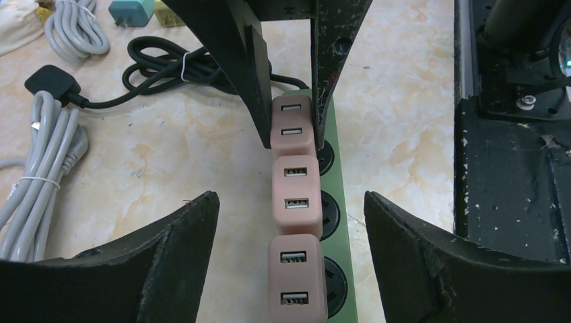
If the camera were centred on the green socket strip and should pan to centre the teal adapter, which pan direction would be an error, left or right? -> right
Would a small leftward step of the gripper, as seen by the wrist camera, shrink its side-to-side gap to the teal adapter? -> yes
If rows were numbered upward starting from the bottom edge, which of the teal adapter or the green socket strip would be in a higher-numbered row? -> the teal adapter
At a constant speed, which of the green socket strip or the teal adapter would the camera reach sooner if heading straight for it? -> the green socket strip
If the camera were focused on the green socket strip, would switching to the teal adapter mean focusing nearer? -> no
